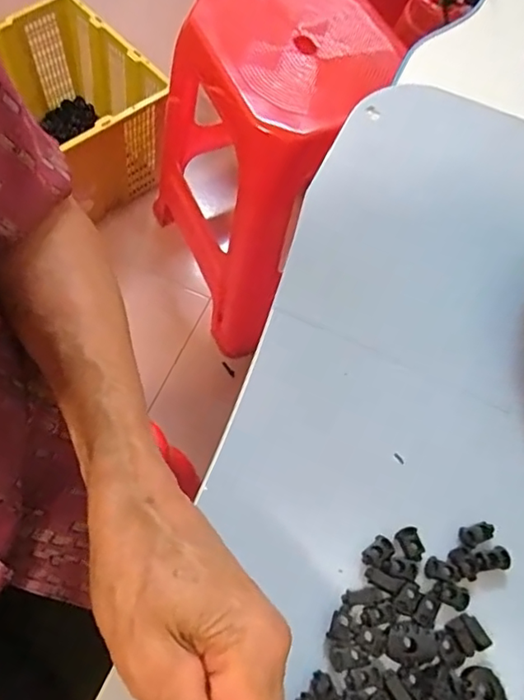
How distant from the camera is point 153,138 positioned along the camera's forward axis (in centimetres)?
116.4

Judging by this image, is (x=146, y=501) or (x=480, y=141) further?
(x=480, y=141)

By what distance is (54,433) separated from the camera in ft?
1.172

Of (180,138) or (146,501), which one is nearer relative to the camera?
(146,501)

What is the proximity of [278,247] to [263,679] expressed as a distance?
746 millimetres

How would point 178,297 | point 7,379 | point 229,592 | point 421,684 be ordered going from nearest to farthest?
1. point 229,592
2. point 421,684
3. point 7,379
4. point 178,297

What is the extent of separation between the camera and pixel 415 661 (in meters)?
0.250

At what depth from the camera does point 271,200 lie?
825 millimetres

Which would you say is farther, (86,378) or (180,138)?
(180,138)

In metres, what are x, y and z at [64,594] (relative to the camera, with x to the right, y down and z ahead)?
(-0.127, 0.157, 0.349)

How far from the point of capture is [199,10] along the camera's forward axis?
85.3 cm

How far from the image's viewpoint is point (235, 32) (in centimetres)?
85.2

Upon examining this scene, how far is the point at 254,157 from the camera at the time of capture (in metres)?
0.814

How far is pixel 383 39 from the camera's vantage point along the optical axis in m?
0.837

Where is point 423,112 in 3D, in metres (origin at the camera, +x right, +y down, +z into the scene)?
(0.102, -0.152, 0.387)

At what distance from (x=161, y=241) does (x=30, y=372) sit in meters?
0.934

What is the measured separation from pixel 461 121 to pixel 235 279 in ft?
2.080

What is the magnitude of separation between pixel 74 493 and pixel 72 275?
145mm

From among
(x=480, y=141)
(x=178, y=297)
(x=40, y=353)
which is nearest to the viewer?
(x=40, y=353)

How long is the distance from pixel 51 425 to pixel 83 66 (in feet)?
3.838

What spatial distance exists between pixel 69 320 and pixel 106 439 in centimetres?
8.0

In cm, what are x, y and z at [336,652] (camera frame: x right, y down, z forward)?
(3.2, 13.4, 25.0)

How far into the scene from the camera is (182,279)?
121.2cm
